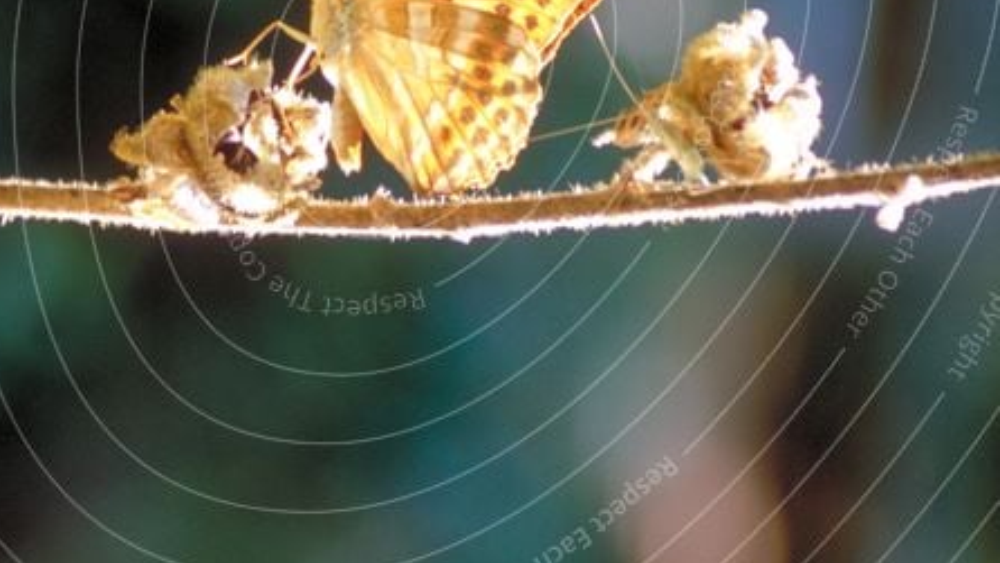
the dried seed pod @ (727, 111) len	2.2 cm
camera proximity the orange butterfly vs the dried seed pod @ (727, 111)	The dried seed pod
